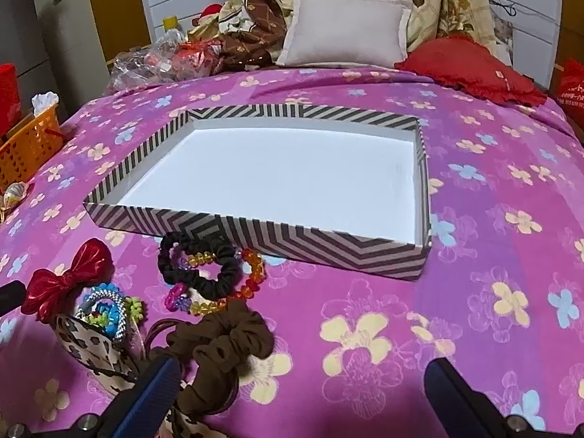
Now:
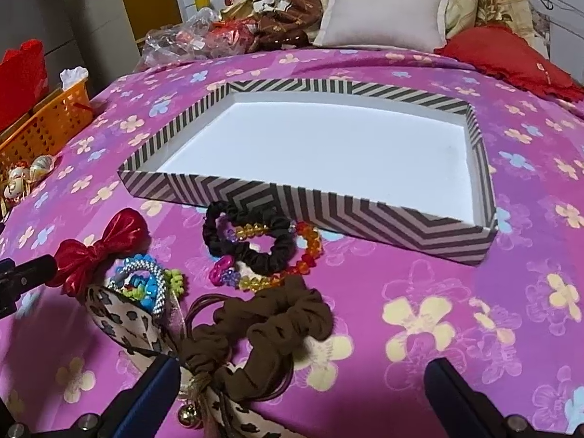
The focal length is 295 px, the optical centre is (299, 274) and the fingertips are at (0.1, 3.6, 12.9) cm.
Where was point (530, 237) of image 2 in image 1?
[476, 247]
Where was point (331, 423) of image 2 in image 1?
[274, 433]
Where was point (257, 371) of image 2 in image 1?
[203, 387]
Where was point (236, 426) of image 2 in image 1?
[185, 436]
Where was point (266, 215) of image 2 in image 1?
[213, 244]
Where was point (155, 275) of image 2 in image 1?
[116, 303]
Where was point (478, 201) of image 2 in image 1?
[418, 218]
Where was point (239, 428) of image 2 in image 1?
[188, 437]
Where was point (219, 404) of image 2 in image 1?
[171, 417]
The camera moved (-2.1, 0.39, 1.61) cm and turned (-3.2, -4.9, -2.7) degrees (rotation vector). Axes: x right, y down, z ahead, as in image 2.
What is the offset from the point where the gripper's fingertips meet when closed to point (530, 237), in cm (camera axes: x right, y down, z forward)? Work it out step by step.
In image 1: (476, 247)
Lens distortion: too large to triangulate
Depth ≈ 18.2 cm
Right of the camera ≈ 18.5 cm
Down from the camera ≈ -3.0 cm
Offset = (right, down, depth) - fingertips = (18.5, -3.0, 18.2) - (0.1, 3.6, 12.9) = (18.4, -6.6, 5.3) cm
If I closed now, would that point be between the fingertips? no
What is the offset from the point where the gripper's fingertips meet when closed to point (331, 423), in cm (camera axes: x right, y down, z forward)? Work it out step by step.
In image 1: (274, 433)
Lens distortion: too large to triangulate
Depth ≈ 13.2 cm
Right of the camera ≈ 1.6 cm
Down from the camera ≈ 7.4 cm
Offset = (right, down, depth) - fingertips = (1.6, 7.4, 13.2) - (0.1, 3.6, 12.9) = (1.5, 3.8, 0.3) cm
If I closed now, would that point be between the fingertips? no
